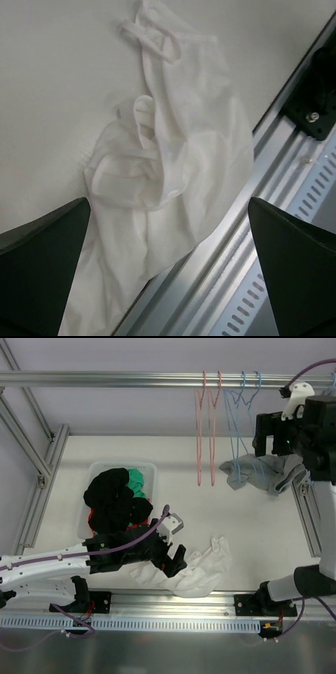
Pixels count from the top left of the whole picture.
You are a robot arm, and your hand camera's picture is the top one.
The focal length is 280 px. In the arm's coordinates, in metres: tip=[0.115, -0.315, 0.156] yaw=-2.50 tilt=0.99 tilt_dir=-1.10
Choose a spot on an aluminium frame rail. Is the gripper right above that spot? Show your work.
Aluminium frame rail: at (228, 249)
Spot straight below the gripper: (140, 199)
Gap right in the image ≈ 0.104 m
Gap up in the image ≈ -0.058 m
Image right, in the arm's axes = (cos(yaw), sin(yaw)) = (cos(-2.50), sin(-2.50)) = (-0.801, -0.598)
Image up, in the arm's axes = (-sin(yaw), cos(yaw)) = (0.598, -0.801)
Move = gap right * image right + gap up * image up = 0.104 * (-0.801, -0.598) + (-0.058) * (0.598, -0.801) = (-0.118, -0.016) m
Target = tip + move = (0.115, -0.315) + (-0.118, -0.016) = (-0.003, -0.331) m
Length of the move = sqrt((-0.118)^2 + (-0.016)^2) = 0.119 m
Lined up (within 0.02 m)? 0.119 >= 0.02, so no
